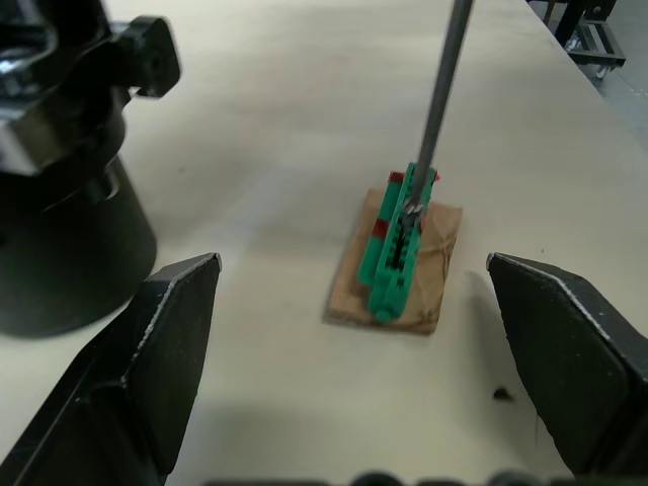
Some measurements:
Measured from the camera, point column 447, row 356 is 0.09m away.
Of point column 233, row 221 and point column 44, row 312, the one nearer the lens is point column 44, row 312.
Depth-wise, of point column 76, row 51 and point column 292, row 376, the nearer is point column 76, row 51.
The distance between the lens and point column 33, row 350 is 0.09m.
